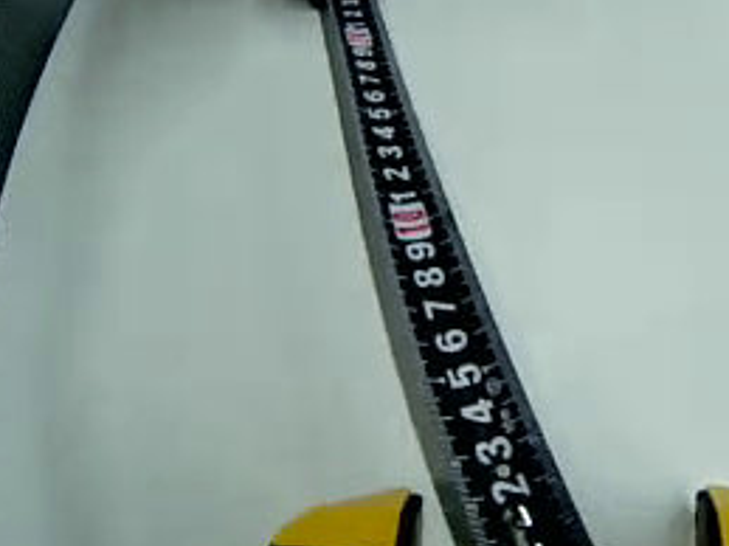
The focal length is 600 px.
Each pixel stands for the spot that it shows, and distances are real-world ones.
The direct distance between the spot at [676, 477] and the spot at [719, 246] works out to 0.073 m.
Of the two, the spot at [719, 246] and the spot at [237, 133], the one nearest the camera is the spot at [719, 246].
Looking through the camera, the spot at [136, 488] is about 0.155 m away.
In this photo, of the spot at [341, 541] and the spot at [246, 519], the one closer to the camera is the spot at [341, 541].
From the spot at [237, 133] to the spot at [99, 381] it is 0.104 m.
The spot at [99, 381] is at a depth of 0.176 m.
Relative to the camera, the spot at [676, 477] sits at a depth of 0.124 m.
